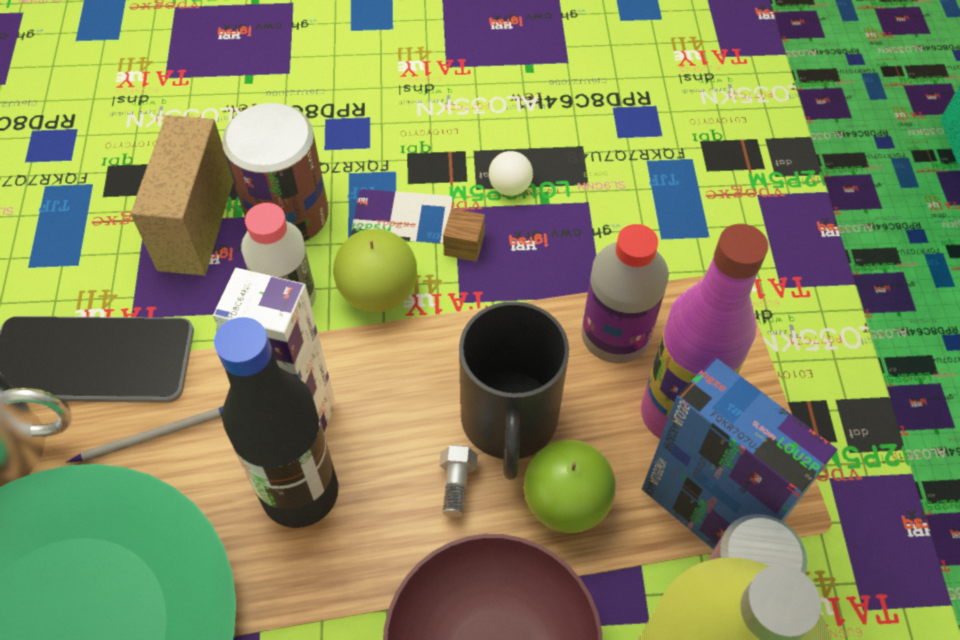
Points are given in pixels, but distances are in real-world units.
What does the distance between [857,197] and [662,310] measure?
4.534 feet

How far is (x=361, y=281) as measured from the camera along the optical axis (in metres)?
0.811

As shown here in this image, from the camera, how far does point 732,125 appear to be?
0.974 meters

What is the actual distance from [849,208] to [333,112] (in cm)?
140.2

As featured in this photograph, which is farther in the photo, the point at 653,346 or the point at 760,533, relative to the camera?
the point at 653,346

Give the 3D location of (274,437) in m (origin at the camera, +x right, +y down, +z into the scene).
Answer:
(-0.129, 0.074, 0.635)

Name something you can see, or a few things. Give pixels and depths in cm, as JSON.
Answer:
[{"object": "bottle", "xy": [707, 322], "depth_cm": 66.3}, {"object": "pen", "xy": [147, 435], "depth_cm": 79.1}]

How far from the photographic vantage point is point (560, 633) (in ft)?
2.334

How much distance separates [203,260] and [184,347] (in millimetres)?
84

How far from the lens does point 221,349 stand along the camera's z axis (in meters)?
0.575

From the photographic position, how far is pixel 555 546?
0.754 m

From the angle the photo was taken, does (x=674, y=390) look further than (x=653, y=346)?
No

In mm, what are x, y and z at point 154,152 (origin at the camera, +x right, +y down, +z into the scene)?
(-272, -140, 845)

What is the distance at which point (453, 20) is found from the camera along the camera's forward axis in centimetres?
104.7

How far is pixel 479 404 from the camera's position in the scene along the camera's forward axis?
0.727 metres

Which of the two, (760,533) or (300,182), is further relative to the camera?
(300,182)

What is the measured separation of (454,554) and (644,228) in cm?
27.3

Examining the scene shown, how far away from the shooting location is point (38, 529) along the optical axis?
0.750 m
